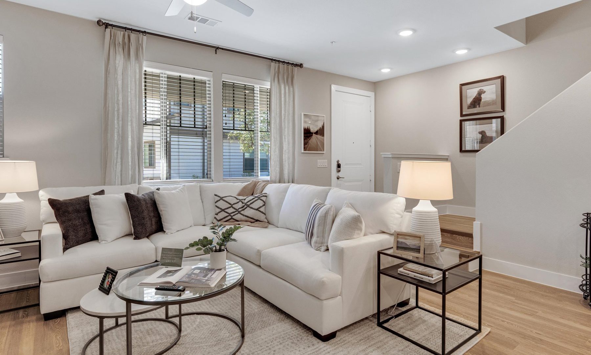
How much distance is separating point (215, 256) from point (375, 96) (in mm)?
5133

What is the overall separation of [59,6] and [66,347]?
10.3 ft

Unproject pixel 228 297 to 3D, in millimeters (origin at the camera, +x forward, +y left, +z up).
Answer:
(2867, 593, -1056)

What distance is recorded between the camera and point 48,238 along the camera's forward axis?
251 cm

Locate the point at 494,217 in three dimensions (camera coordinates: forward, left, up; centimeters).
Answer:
(346, -212, -43)

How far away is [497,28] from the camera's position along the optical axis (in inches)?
154

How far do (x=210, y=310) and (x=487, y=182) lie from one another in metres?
3.09

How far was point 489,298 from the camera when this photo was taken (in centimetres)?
280

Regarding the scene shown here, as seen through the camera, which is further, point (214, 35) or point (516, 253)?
point (214, 35)

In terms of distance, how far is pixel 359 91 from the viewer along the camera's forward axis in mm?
6066

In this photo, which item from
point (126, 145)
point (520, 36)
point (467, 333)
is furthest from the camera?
point (520, 36)

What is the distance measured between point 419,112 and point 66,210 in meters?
5.24

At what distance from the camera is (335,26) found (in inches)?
147

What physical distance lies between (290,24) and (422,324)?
10.6ft

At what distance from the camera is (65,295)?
8.22ft

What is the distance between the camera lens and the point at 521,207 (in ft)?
10.7

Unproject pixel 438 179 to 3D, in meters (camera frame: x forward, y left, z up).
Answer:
(2.51, -1.11, -0.01)

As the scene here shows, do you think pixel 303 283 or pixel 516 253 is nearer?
pixel 303 283

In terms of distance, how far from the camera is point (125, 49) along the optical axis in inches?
144

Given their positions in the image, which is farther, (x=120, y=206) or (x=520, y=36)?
(x=520, y=36)

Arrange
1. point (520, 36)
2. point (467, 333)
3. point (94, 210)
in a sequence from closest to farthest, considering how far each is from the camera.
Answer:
1. point (467, 333)
2. point (94, 210)
3. point (520, 36)

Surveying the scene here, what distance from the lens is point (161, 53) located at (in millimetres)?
3980

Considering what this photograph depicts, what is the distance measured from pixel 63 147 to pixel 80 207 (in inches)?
37.0
